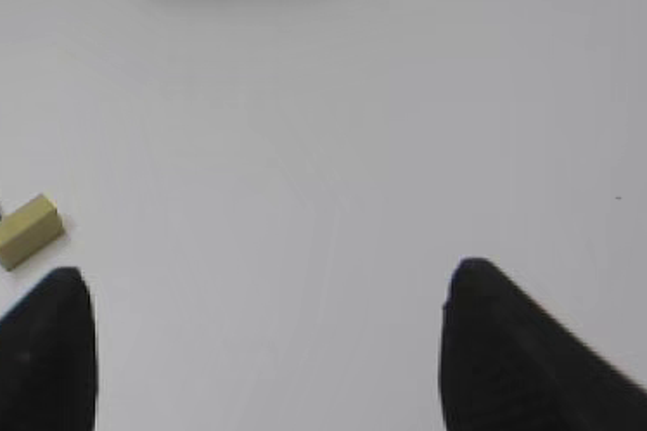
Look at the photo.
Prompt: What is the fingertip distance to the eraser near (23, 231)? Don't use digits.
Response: twenty-seven centimetres

